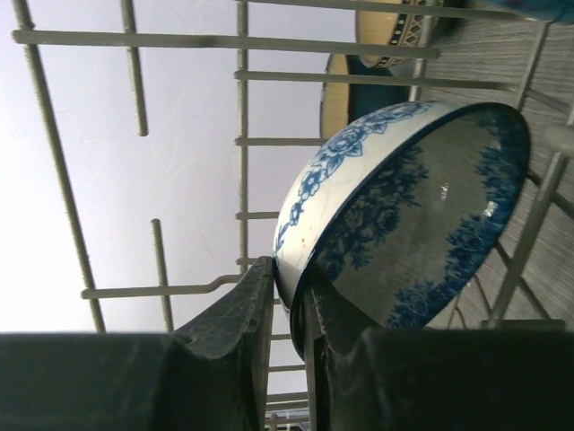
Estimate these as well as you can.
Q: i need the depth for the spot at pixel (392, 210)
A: 17.3 cm
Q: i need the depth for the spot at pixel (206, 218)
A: 64.3 cm
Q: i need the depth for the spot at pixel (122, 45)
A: 14.6 cm
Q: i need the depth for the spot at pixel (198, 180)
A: 61.4 cm
